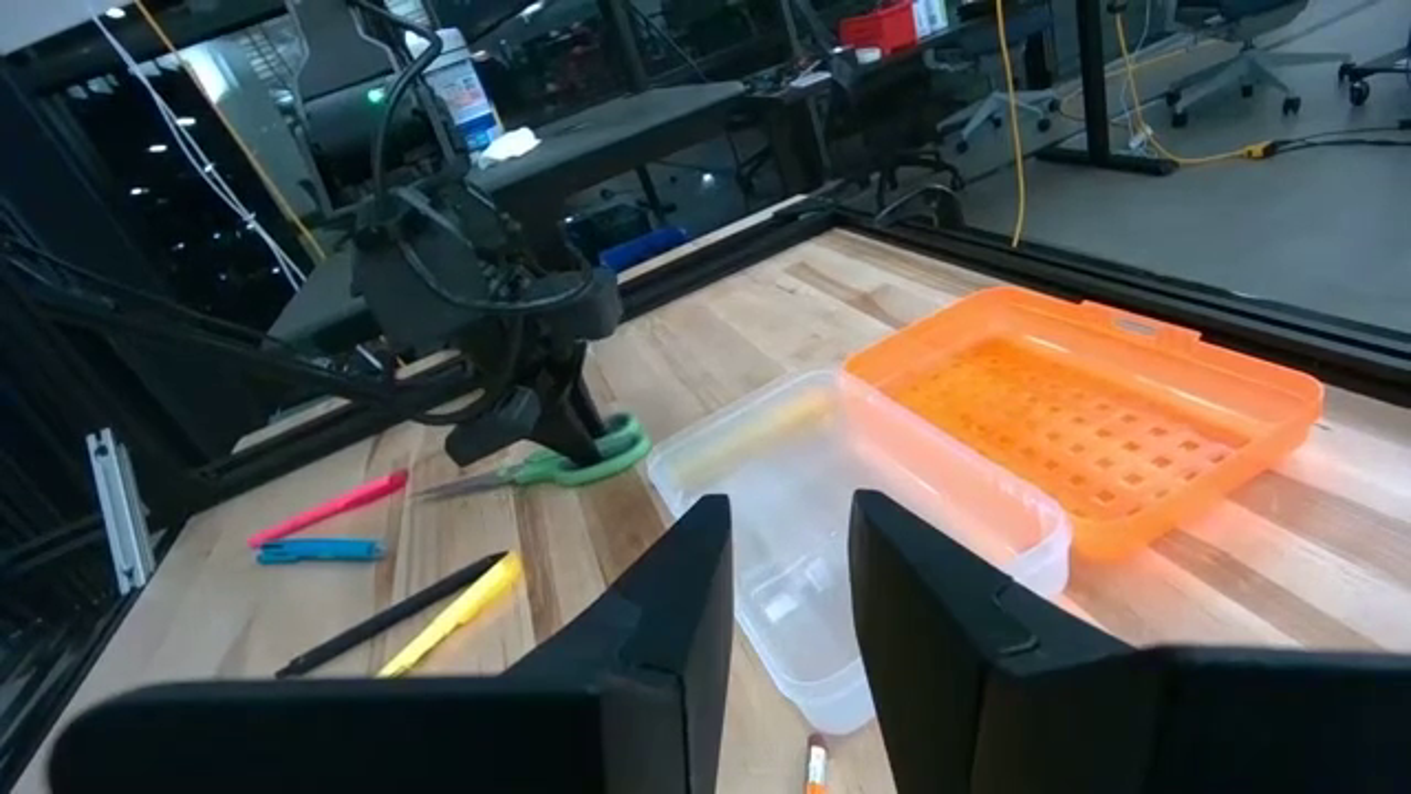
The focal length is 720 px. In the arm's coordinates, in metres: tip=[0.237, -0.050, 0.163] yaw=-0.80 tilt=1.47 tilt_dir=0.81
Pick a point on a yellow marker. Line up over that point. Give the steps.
Yellow marker: pixel (492, 585)
Going straight down, the gripper lands: below the image
Offset right in the image ≈ -0.211 m
Offset up in the image ≈ 0.235 m
Image right, in the arm's axes = (cos(yaw), sin(yaw)) = (cos(-0.80), sin(-0.80)) = (0.697, -0.717)
Image up, in the arm's axes = (-sin(yaw), cos(yaw)) = (0.717, 0.697)
Move = offset right · image right + offset up · image up = -0.211 · (0.697, -0.717) + 0.235 · (0.717, 0.697) = (0.021, 0.315) m
New position = tip + move = (0.237, -0.050) + (0.021, 0.315) = (0.258, 0.265) m
Distance to move = √(0.021² + 0.315²) = 0.316 m
Already lined up (within 0.02 m)? 0.316 ≥ 0.02, so no
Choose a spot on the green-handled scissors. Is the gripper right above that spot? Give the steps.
Green-handled scissors: pixel (625, 444)
Going straight down, the gripper lands: below the image
Offset right in the image ≈ -0.139 m
Offset up in the image ≈ 0.352 m
Image right, in the arm's axes = (cos(yaw), sin(yaw)) = (cos(-0.80), sin(-0.80)) = (0.697, -0.717)
Image up, in the arm's axes = (-sin(yaw), cos(yaw)) = (0.717, 0.697)
Move = offset right · image right + offset up · image up = -0.139 · (0.697, -0.717) + 0.352 · (0.717, 0.697) = (0.156, 0.345) m
New position = tip + move = (0.237, -0.050) + (0.156, 0.345) = (0.393, 0.295) m
Distance to move = √(0.156² + 0.345²) = 0.379 m
Lined up (within 0.02 m)? 0.379 ≥ 0.02, so no
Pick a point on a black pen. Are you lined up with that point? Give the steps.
Black pen: pixel (311, 660)
Going straight down, the gripper lands: below the image
Offset right in the image ≈ -0.325 m
Offset up in the image ≈ 0.214 m
Image right, in the arm's axes = (cos(yaw), sin(yaw)) = (cos(-0.80), sin(-0.80)) = (0.697, -0.717)
Image up, in the arm's axes = (-sin(yaw), cos(yaw)) = (0.717, 0.697)
Move = offset right · image right + offset up · image up = -0.325 · (0.697, -0.717) + 0.214 · (0.717, 0.697) = (-0.073, 0.382) m
New position = tip + move = (0.237, -0.050) + (-0.073, 0.382) = (0.164, 0.332) m
Distance to move = √((-0.073)² + 0.382²) = 0.389 m
Lined up (within 0.02 m)? 0.389 ≥ 0.02, so no
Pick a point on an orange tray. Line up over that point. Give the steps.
Orange tray: pixel (1129, 415)
Going straight down, the gripper lands: below the image
Offset right in the image ≈ 0.153 m
Offset up in the image ≈ 0.236 m
Image right, in the arm's axes = (cos(yaw), sin(yaw)) = (cos(-0.80), sin(-0.80)) = (0.697, -0.717)
Image up, in the arm's axes = (-sin(yaw), cos(yaw)) = (0.717, 0.697)
Move = offset right · image right + offset up · image up = 0.153 · (0.697, -0.717) + 0.236 · (0.717, 0.697) = (0.276, 0.055) m
New position = tip + move = (0.237, -0.050) + (0.276, 0.055) = (0.513, 0.005) m
Distance to move = √(0.276² + 0.055²) = 0.281 m
Already lined up (within 0.02 m)? 0.281 ≥ 0.02, so no
